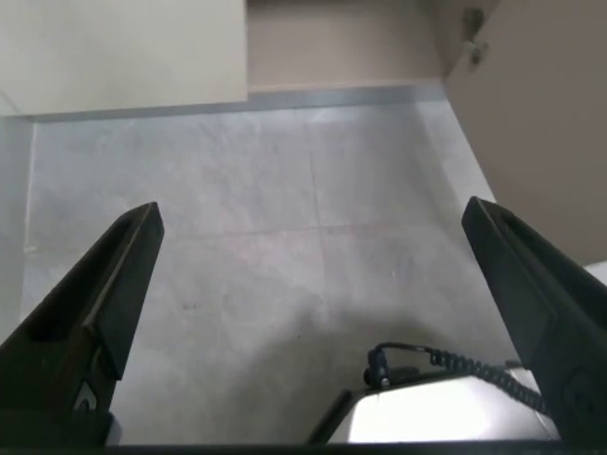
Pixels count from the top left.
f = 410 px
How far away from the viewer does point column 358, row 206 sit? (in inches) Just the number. 31.7
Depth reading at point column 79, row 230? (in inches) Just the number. 28.3
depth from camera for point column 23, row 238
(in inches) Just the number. 27.4
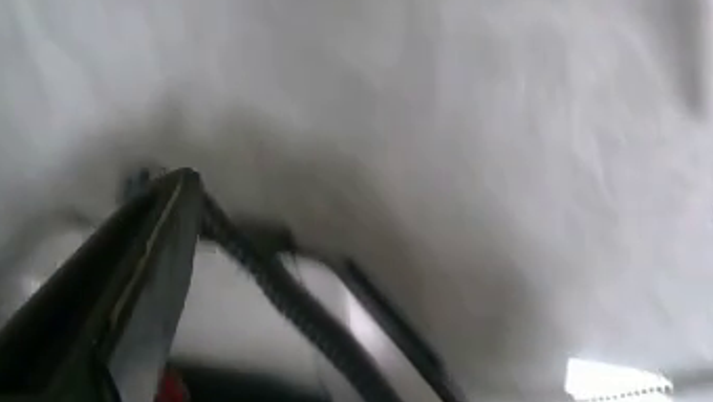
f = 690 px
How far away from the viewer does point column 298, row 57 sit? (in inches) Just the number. 29.3
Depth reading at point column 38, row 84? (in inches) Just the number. 31.8
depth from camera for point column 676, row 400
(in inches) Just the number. 26.9
